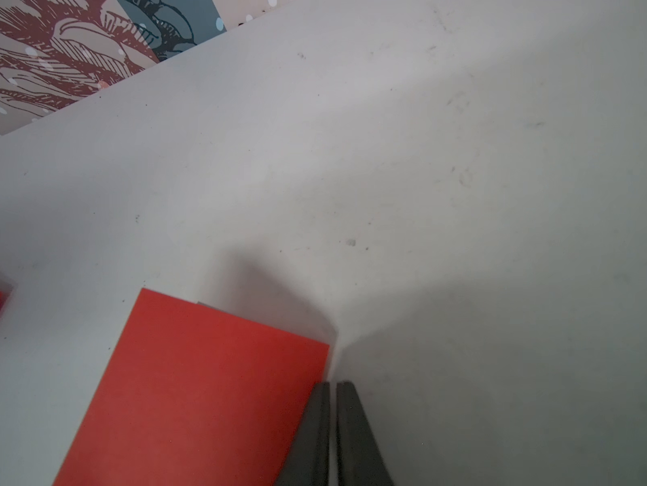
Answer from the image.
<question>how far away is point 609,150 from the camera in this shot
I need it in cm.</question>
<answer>10.3</answer>
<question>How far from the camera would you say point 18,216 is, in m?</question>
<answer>0.238</answer>
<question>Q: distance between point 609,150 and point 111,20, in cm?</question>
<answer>41.4</answer>
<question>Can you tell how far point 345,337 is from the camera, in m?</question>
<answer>0.109</answer>
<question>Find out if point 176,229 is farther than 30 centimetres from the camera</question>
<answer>no</answer>
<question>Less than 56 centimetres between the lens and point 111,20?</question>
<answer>yes</answer>
